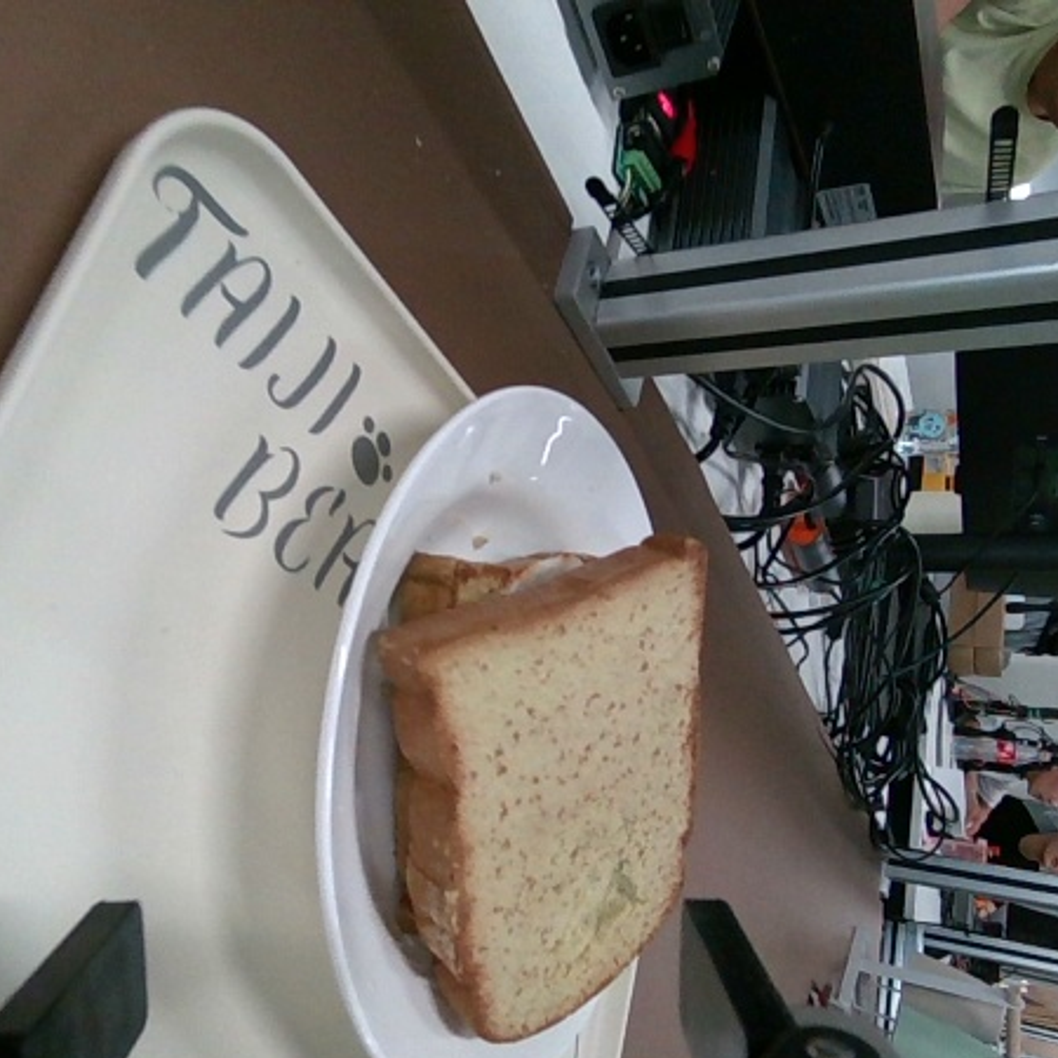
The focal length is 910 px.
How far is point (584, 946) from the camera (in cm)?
28.3
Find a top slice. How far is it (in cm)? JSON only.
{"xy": [560, 812], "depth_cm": 26.3}
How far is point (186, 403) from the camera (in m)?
0.209
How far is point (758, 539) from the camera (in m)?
0.644
